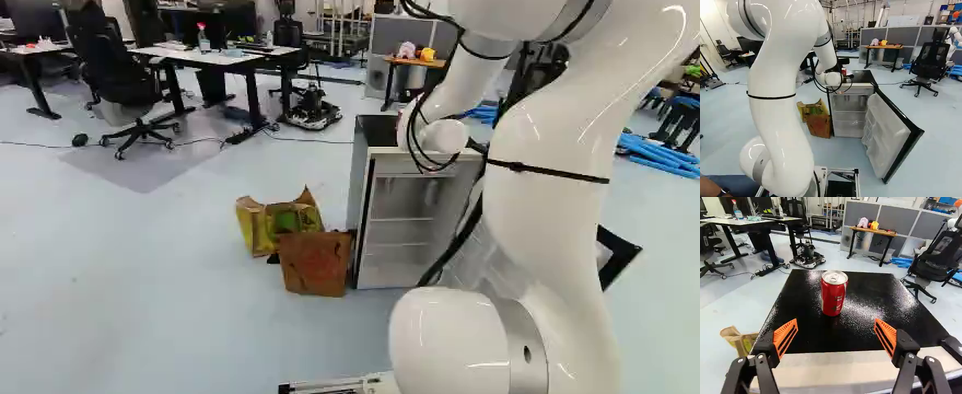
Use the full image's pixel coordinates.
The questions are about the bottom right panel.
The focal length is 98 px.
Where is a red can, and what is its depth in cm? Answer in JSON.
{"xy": [834, 293], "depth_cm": 20.9}
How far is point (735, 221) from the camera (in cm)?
120.6
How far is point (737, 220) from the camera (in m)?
1.286
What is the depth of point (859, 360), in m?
0.187
